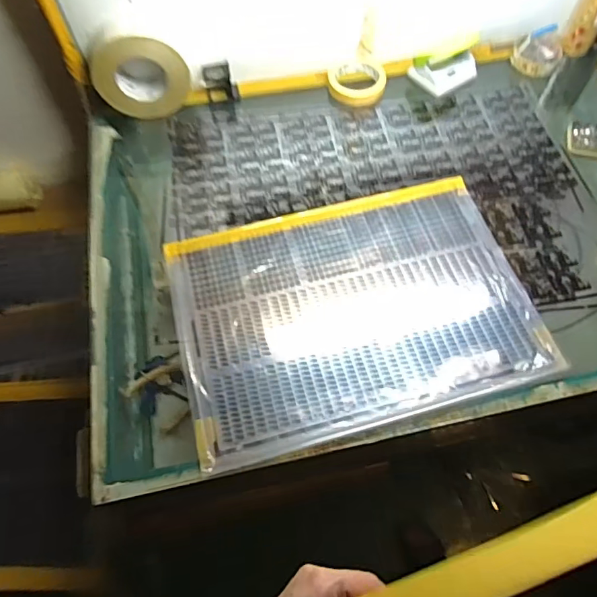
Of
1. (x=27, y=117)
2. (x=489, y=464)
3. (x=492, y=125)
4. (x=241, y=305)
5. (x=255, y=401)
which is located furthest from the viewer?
(x=489, y=464)

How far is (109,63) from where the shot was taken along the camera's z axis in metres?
0.711

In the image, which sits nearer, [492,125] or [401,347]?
[401,347]

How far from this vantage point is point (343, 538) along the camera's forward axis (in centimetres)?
87.8

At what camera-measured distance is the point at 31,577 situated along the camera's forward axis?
0.916m

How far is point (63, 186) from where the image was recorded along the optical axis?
3.194ft

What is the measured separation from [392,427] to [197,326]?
0.277 m

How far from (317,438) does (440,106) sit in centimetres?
61.7

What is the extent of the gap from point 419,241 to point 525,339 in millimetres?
195

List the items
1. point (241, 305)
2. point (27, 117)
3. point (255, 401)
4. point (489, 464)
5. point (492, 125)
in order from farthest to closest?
point (489, 464) → point (27, 117) → point (492, 125) → point (241, 305) → point (255, 401)

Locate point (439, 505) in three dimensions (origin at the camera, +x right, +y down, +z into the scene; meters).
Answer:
(0.401, 0.589, 1.311)

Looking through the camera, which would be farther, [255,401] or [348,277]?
[348,277]

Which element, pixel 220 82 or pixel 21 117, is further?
pixel 21 117

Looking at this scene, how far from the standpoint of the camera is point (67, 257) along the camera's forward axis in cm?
98.2

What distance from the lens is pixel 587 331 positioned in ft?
3.402

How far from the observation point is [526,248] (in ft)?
2.165

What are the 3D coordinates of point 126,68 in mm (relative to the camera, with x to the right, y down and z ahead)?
(-282, -375, 751)

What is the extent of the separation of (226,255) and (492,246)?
0.384 metres

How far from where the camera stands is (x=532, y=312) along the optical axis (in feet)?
2.007

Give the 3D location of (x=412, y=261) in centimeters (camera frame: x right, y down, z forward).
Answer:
(16.1, -5.3, 65.0)

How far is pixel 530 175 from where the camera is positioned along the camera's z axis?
734 mm

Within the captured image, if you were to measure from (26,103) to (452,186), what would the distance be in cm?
77.1

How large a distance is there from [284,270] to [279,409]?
7.68 inches
